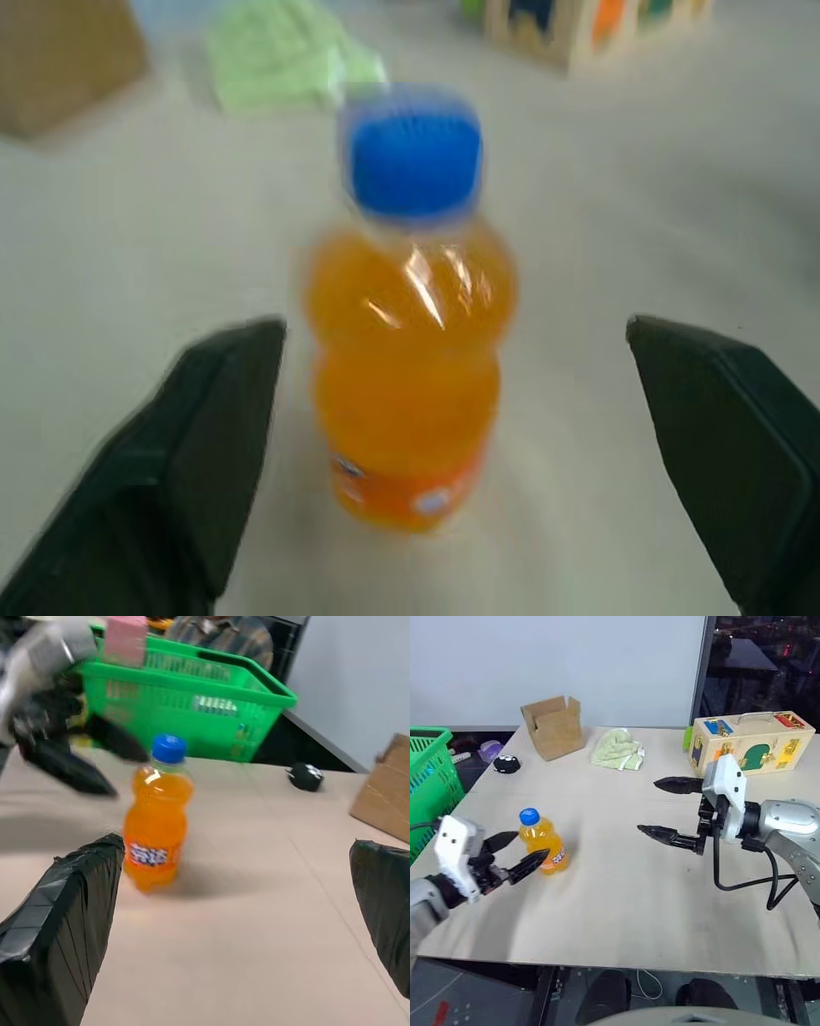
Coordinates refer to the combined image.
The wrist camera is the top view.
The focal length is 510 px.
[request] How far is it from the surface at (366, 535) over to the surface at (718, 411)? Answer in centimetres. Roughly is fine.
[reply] 14 centimetres
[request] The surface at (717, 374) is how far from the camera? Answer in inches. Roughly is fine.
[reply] 3 inches
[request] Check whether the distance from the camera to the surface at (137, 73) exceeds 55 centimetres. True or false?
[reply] False
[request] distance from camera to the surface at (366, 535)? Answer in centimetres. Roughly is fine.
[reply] 18 centimetres
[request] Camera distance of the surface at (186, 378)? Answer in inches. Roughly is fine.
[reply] 3 inches
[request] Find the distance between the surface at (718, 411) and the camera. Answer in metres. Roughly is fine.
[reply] 0.07 metres
